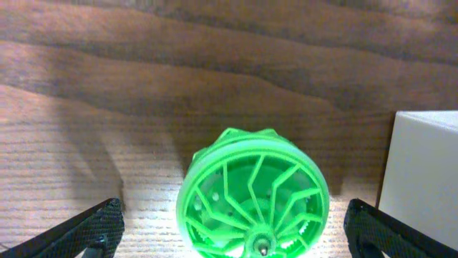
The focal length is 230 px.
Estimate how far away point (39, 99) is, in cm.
8.5
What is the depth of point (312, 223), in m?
0.087
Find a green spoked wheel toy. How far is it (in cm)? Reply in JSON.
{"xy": [254, 193], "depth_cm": 7.9}
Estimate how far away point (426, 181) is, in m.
0.080
